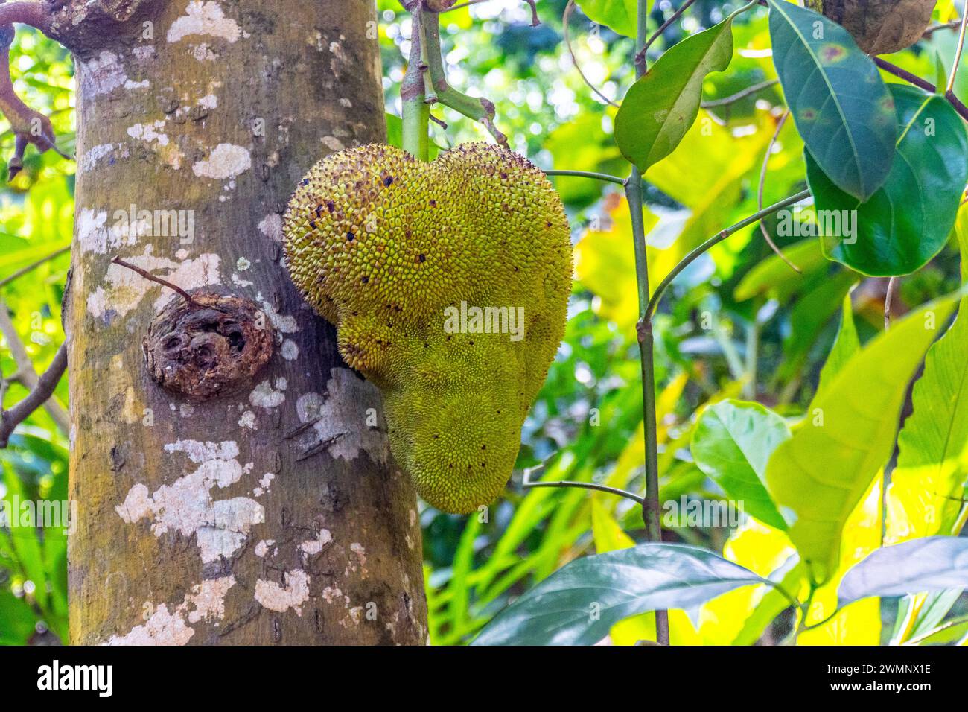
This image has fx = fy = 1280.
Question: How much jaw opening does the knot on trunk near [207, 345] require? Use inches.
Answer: ~3.5 inches

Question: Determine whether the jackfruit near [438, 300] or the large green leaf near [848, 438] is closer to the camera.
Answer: the large green leaf

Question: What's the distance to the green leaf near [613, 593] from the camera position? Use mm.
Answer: ~814 millimeters

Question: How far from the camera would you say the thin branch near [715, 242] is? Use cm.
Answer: ~95.7 centimeters

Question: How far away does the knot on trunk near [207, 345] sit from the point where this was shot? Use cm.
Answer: ~87.1 centimeters

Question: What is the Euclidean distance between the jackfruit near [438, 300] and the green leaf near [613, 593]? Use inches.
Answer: ~9.7 inches

